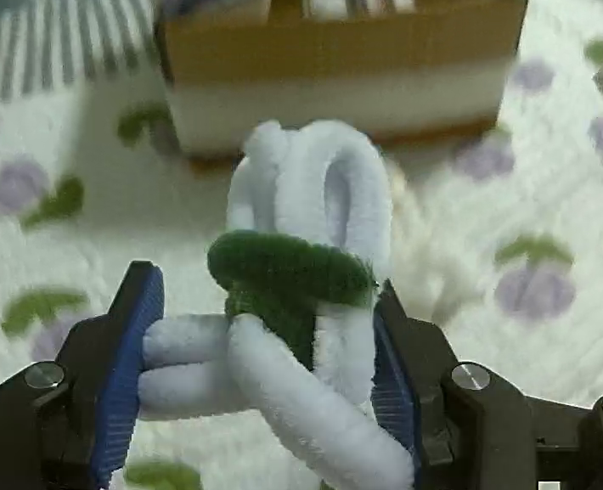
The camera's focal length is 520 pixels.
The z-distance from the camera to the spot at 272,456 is 22.7 centimetres.
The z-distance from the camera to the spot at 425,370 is 8.6 centimetres.
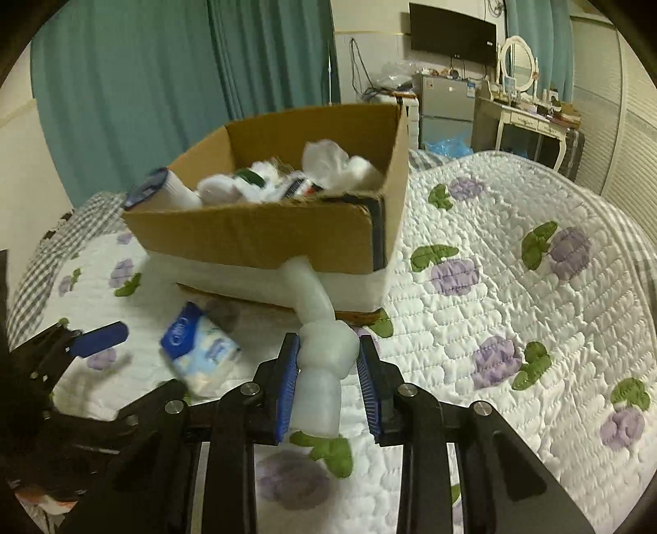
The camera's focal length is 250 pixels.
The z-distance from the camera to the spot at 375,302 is 16.7 centimetres.
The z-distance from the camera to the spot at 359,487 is 11.6 centimetres.
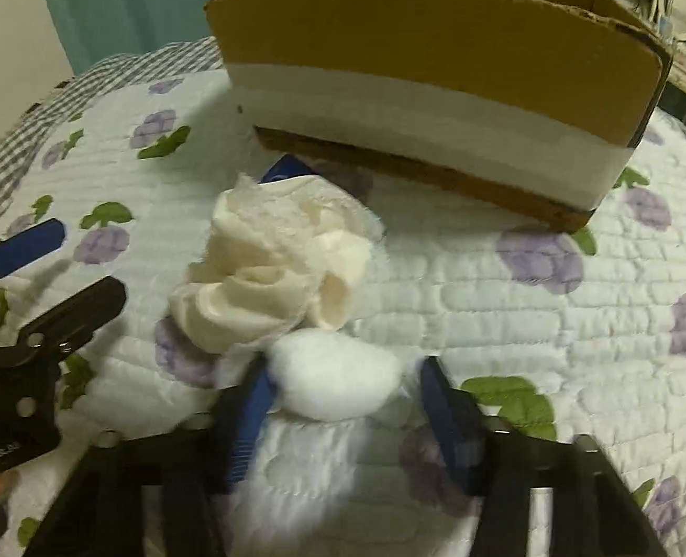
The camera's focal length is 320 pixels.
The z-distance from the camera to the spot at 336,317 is 12.3 centimetres.
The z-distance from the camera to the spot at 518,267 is 14.0 centimetres.
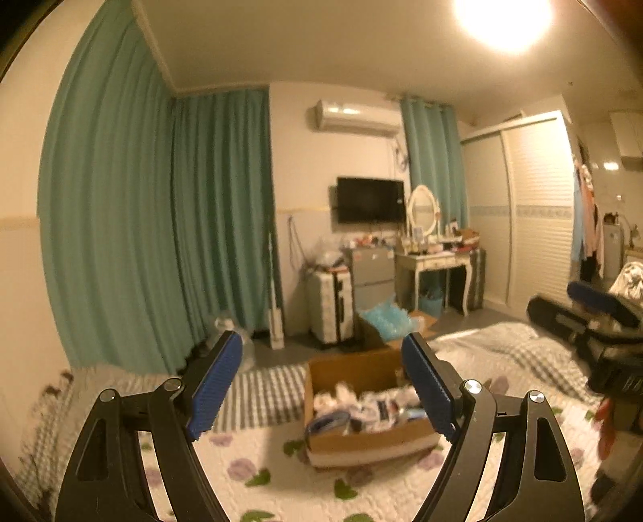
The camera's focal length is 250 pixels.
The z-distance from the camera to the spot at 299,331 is 231.7 centimetres.
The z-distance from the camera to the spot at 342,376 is 45.5 centimetres.
